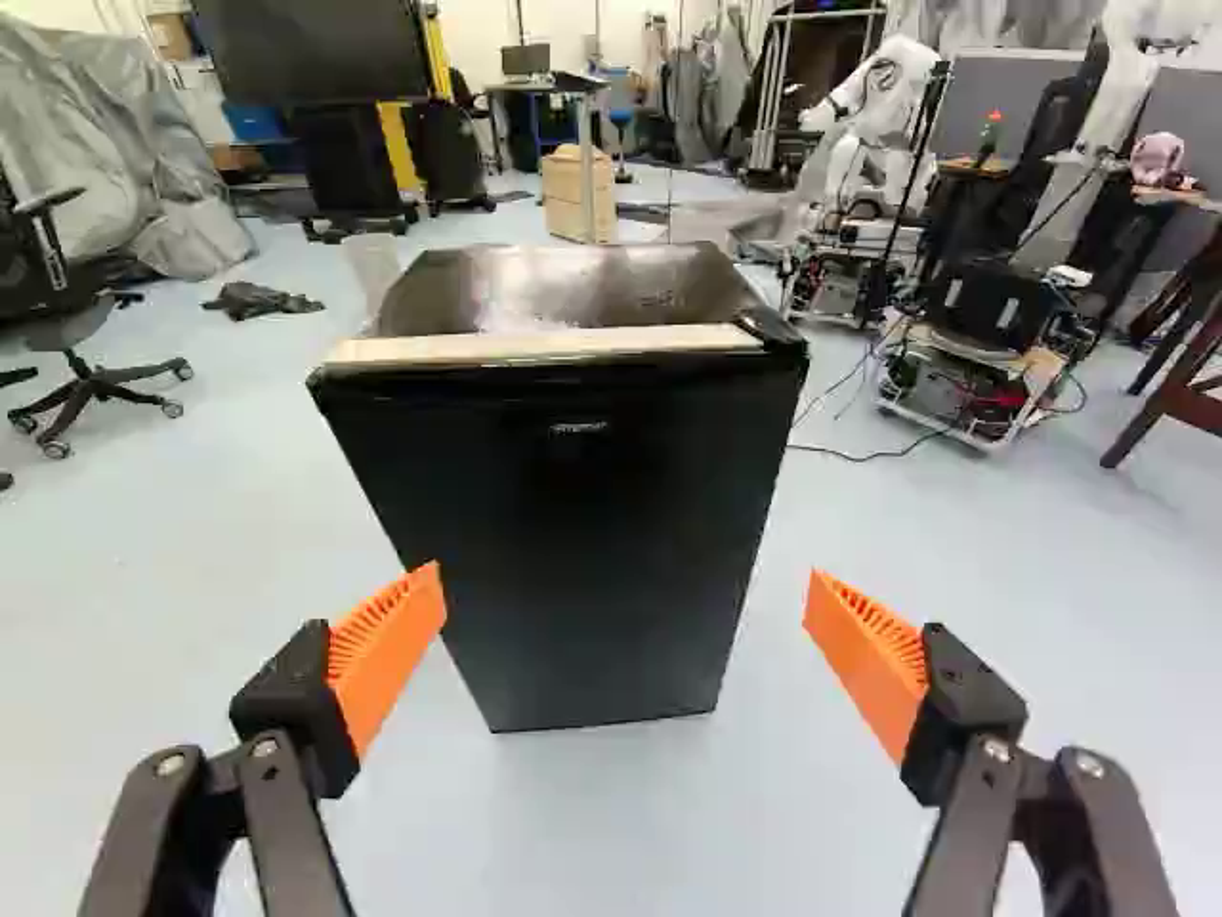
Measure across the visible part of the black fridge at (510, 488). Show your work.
Real size ≈ 46.9 cm
Edge pixels: (365, 493), (775, 479)
Apparent size = sqrt((775 - 365)^2 + (493 - 479)^2) = 410 px
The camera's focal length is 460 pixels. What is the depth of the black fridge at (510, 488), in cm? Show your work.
Distance from the camera = focal length * real size / apparent size = 460 * 46.9 / 410 = 52.6 cm
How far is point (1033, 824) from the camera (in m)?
0.10
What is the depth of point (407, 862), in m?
0.80
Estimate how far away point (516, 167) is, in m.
6.84
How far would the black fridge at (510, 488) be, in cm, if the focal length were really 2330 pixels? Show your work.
Distance from the camera = focal length * real size / apparent size = 2330 * 46.9 / 410 = 266.5 cm
